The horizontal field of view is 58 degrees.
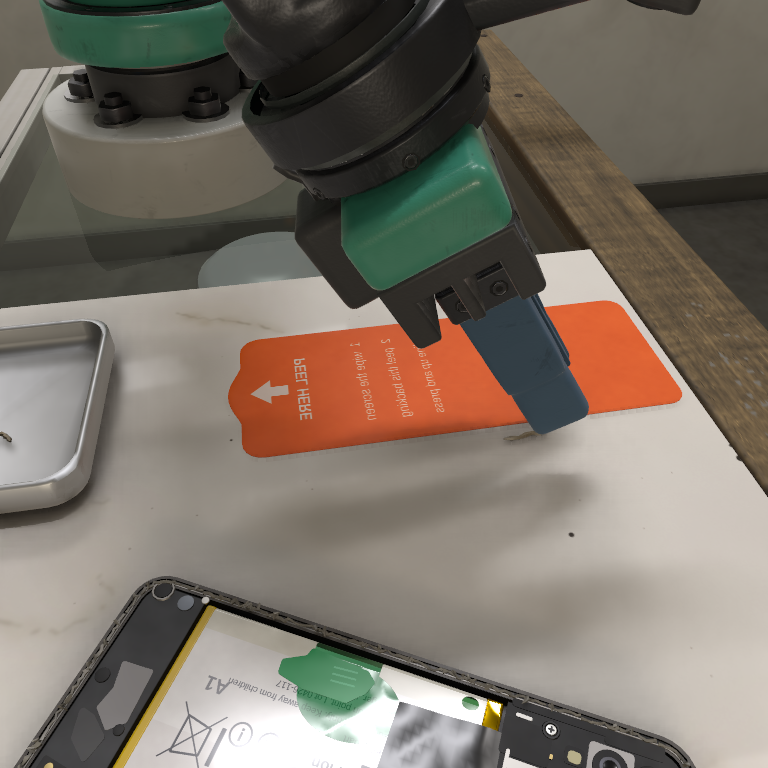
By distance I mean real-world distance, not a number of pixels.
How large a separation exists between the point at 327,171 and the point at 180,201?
0.253 metres

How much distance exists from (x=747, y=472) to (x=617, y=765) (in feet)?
0.388

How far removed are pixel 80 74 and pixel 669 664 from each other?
1.347ft

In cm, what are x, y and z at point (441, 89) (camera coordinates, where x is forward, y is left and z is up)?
(14.6, -1.2, 6.2)

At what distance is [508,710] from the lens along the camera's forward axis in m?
0.176

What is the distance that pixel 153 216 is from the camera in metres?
0.389

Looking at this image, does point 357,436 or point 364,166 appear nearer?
point 364,166

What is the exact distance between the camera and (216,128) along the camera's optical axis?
1.211ft

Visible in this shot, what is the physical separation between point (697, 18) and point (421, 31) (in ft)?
6.205

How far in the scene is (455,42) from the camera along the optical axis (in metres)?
0.141

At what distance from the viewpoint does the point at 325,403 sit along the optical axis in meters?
0.267

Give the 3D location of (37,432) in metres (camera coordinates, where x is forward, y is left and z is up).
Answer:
(0.255, 0.127, -0.018)

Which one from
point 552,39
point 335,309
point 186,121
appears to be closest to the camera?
point 335,309

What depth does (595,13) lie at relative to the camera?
1629mm

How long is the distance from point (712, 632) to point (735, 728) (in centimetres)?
2.6

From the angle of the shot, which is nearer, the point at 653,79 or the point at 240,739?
the point at 240,739

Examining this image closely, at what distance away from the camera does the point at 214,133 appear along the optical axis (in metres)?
0.368

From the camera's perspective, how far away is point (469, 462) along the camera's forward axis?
9.64 inches

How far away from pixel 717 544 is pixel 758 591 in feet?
0.058

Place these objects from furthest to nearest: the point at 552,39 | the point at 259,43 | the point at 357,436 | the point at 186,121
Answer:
the point at 552,39 > the point at 186,121 > the point at 357,436 > the point at 259,43

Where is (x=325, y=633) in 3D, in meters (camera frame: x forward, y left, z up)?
(0.191, 0.016, -0.068)

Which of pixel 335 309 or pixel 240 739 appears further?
pixel 335 309

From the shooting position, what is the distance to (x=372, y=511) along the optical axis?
23.0 cm
